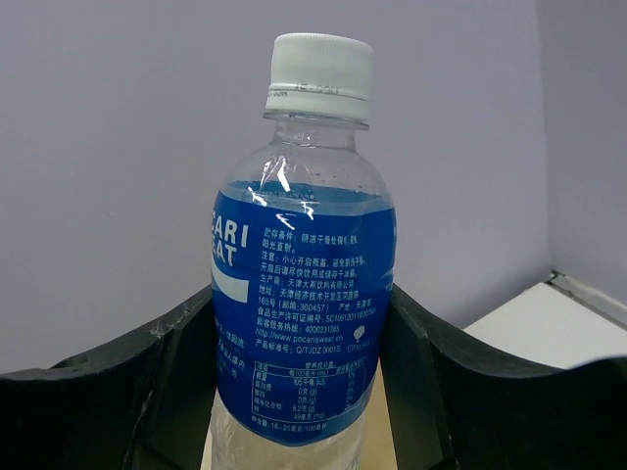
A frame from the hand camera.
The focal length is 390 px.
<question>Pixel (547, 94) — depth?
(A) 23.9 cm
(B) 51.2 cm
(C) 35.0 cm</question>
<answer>B</answer>
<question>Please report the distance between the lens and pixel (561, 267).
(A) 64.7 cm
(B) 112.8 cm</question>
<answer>A</answer>
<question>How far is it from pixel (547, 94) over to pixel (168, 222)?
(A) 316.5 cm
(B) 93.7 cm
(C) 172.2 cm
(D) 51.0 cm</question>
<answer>D</answer>
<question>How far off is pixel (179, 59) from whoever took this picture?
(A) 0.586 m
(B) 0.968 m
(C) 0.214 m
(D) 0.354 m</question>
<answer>D</answer>
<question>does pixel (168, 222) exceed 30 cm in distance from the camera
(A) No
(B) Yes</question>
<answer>B</answer>
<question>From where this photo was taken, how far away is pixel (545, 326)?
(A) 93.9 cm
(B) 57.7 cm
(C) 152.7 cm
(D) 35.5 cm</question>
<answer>B</answer>
